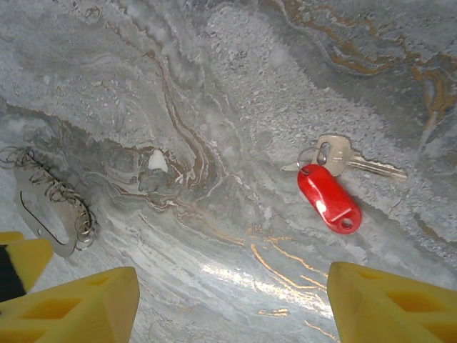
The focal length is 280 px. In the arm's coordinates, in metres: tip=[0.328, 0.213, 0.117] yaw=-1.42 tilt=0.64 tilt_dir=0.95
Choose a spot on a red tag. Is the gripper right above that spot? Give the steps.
Red tag: at (329, 198)
Going straight down, the gripper lands at: (304, 222)
Error right in the image: about 0.017 m
Error up in the image: about 0.017 m
Image right, in the arm's axes = (cos(yaw), sin(yaw)) = (cos(-1.42), sin(-1.42)) = (0.150, -0.989)
Image up, in the arm's axes = (-sin(yaw), cos(yaw)) = (0.989, 0.150)
Move = error right * image right + error up * image up = 0.017 * (0.150, -0.989) + 0.017 * (0.989, 0.150) = (0.019, -0.014) m
New position = tip + move = (0.328, 0.213) + (0.019, -0.014) = (0.347, 0.199) m
Length of the move = sqrt(0.019^2 + (-0.014)^2) = 0.024 m
Lined up (within 0.02 m)? 0.024 >= 0.02, so no
